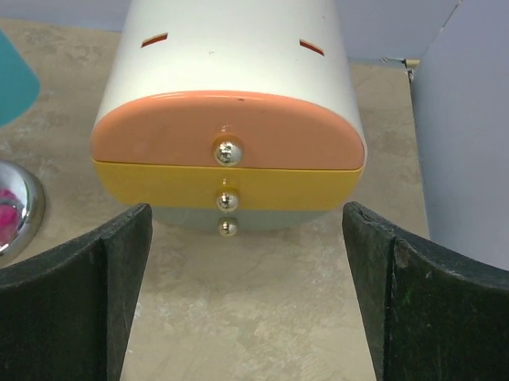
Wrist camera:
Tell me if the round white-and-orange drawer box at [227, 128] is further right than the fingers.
no

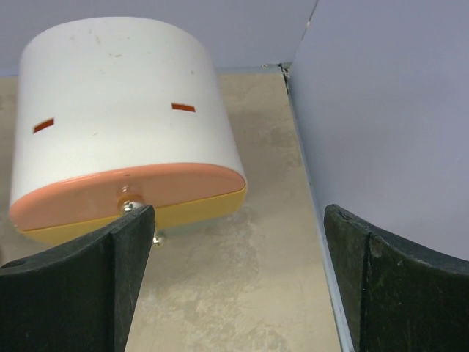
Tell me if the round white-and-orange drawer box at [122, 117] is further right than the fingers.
no

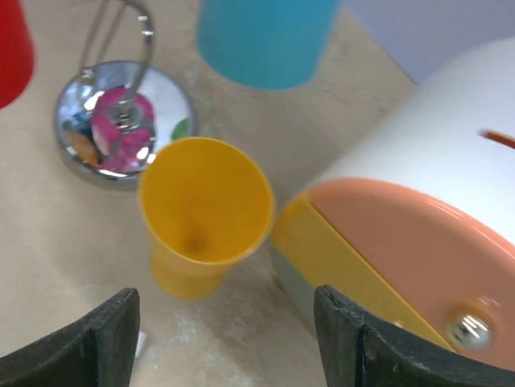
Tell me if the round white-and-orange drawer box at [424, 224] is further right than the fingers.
yes

